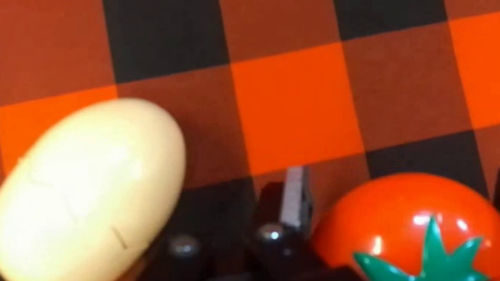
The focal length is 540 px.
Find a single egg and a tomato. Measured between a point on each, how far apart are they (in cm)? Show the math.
Single egg: pixel (86, 203), depth ≈ 15.0 cm
Tomato: pixel (419, 218), depth ≈ 14.1 cm
Difference across the image ≈ 9.0 cm
Depth difference = 15.0 − 14.1 = 0.9 cm
Distance = √(difference across the image² + depth difference²) = √(9.0² + 0.9²) = 9.0 cm
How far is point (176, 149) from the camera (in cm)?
16.7
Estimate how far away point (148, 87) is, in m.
0.19
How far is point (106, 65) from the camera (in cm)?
19.3
